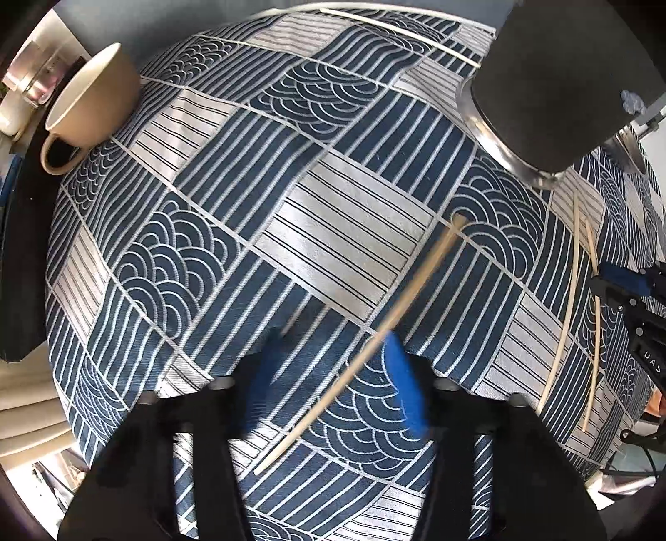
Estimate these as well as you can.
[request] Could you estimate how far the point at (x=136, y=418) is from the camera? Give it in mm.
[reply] Around 53 millimetres
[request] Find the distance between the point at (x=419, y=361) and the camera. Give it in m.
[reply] Around 0.094 metres
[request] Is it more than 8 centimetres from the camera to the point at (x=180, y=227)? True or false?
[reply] True
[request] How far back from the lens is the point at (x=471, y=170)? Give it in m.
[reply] Around 0.132 metres
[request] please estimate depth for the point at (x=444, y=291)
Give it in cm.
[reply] Around 12.2 centimetres
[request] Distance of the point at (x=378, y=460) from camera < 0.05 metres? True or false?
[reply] False
